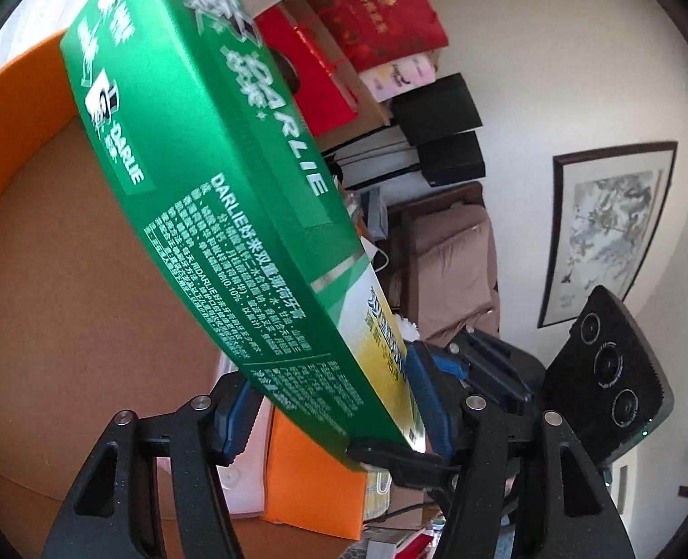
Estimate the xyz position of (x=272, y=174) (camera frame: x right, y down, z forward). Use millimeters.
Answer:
(-16, -24, 60)

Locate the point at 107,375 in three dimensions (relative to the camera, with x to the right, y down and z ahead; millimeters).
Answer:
(-139, 57, 118)

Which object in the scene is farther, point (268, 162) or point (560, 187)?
point (560, 187)

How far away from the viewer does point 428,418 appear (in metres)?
0.084

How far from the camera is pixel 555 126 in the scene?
0.776 metres

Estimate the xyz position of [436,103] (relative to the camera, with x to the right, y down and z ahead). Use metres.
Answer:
(0.237, -0.446, 0.598)

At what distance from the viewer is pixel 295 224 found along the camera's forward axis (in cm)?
6.5

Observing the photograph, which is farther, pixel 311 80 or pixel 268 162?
pixel 311 80

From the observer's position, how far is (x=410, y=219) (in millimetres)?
1171

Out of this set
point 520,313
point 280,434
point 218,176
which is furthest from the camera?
point 520,313

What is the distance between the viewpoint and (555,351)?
2573 millimetres

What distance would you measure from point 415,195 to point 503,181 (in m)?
0.409

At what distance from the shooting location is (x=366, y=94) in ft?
1.698

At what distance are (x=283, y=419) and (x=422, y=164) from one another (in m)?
0.880

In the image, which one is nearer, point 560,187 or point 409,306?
point 409,306

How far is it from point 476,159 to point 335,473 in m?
0.922

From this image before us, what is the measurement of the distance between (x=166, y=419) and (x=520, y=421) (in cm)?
11.3

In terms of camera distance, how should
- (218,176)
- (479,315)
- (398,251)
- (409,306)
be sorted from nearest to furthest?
(218,176)
(409,306)
(398,251)
(479,315)

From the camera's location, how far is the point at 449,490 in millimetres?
84

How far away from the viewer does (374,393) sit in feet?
0.274

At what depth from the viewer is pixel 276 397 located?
89mm

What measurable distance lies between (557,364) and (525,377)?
25 millimetres

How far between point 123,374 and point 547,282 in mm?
2091
